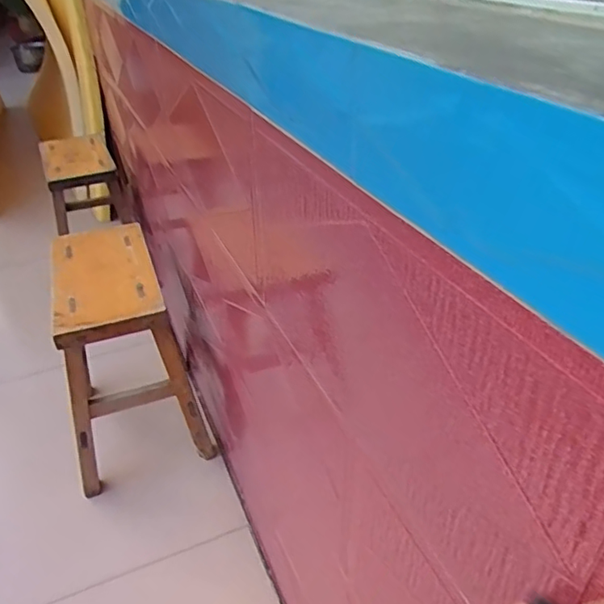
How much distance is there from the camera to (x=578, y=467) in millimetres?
206

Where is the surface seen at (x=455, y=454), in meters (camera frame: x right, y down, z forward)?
(0.080, 0.079, 0.287)

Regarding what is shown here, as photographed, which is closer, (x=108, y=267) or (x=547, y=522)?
(x=547, y=522)

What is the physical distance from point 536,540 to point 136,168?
1414 mm

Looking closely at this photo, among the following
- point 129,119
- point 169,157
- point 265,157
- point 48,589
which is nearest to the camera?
point 265,157

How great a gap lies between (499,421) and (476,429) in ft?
0.069

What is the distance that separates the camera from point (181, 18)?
58.2cm

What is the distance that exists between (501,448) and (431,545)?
124 millimetres

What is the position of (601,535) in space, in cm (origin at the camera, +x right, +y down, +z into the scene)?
(11.1, 8.6, 20.3)

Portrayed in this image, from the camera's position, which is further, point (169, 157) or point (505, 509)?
point (169, 157)

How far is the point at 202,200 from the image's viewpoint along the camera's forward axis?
1.311m

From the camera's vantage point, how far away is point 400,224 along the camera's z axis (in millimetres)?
283

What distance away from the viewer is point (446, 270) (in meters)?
0.254

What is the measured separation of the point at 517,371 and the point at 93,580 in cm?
88.4

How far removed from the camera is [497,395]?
0.791 ft

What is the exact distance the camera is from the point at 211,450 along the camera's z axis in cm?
107.0

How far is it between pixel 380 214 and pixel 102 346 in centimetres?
110.2

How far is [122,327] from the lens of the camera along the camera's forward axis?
84.2 centimetres

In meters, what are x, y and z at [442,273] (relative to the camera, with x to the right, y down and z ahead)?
(0.066, -0.013, 0.257)

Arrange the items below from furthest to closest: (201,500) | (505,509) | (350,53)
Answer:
1. (201,500)
2. (350,53)
3. (505,509)

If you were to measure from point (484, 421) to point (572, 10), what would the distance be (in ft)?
0.736

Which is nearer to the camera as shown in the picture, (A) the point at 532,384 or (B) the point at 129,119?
(A) the point at 532,384

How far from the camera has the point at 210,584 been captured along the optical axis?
3.067ft
